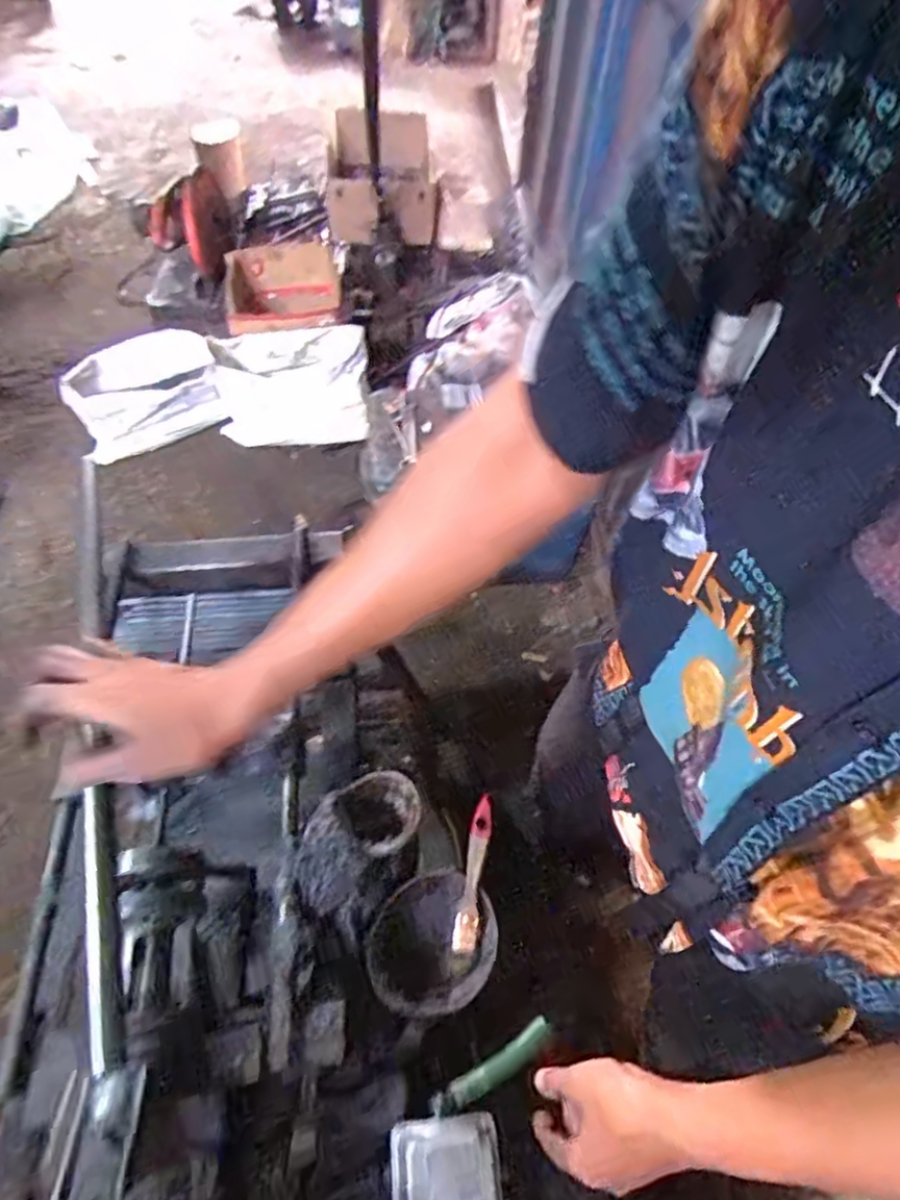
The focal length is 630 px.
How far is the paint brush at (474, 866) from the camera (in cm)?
62.0
